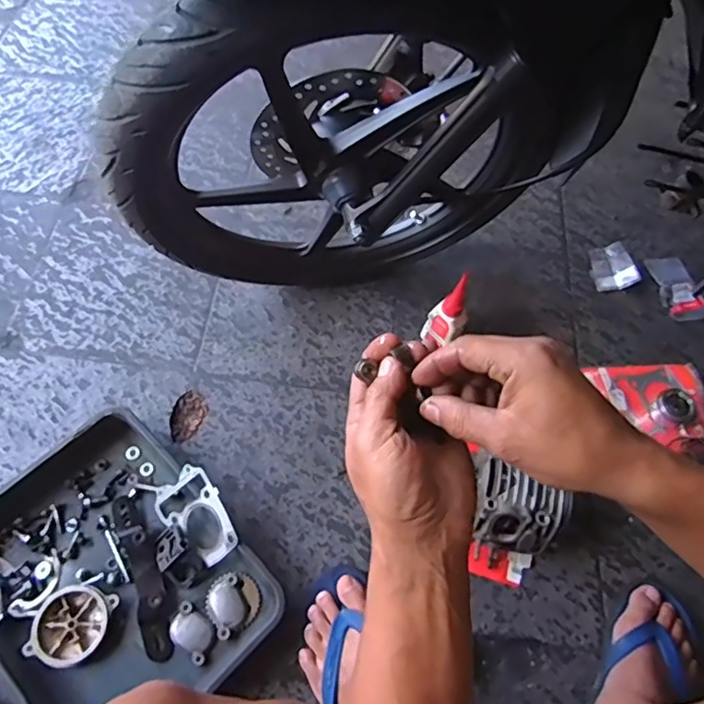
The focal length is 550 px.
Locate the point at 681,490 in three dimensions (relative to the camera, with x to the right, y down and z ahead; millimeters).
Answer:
(182, 76, 308)

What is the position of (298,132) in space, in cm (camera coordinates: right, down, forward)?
(-6.0, -24.3, 59.2)

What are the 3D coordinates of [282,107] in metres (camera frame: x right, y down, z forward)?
(-0.071, -0.250, 0.544)

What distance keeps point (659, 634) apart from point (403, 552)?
52.6 cm

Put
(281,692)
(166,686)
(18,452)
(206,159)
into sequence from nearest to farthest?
(166,686)
(281,692)
(18,452)
(206,159)

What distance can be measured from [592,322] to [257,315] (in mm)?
547

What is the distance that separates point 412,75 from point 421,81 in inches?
0.56

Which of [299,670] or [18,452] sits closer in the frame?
[299,670]

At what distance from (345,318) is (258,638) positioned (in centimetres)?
45.9

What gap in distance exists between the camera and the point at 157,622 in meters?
0.683

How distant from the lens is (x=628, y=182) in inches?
40.10

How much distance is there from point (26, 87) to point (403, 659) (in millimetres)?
1214

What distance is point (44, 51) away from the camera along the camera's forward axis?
43.74 inches

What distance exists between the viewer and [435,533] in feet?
1.103

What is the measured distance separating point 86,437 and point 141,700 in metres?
0.489

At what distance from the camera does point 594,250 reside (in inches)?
37.32

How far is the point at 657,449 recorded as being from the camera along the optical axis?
1.034 ft

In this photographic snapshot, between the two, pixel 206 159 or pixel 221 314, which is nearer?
pixel 221 314

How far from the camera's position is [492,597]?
0.719m

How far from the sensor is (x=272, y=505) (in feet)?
2.475

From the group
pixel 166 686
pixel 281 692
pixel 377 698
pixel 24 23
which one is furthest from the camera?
pixel 24 23

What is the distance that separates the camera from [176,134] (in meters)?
0.562

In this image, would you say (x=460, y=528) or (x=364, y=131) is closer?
(x=460, y=528)
